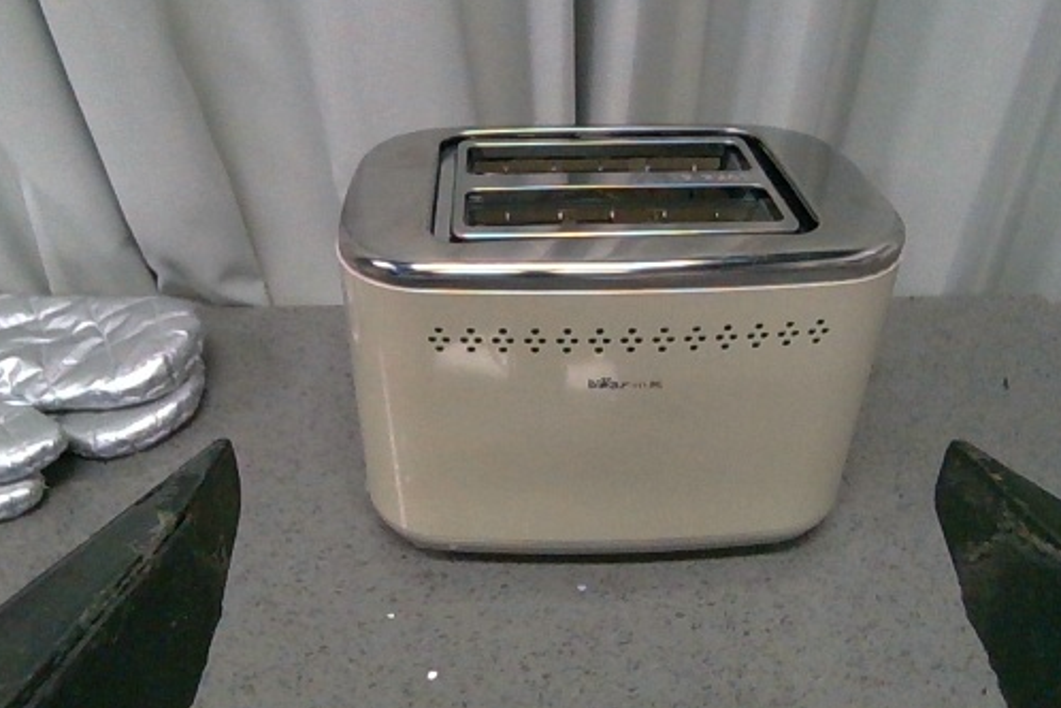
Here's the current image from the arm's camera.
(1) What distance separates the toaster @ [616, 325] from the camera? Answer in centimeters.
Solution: 34.7
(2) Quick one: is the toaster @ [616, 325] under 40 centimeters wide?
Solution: yes
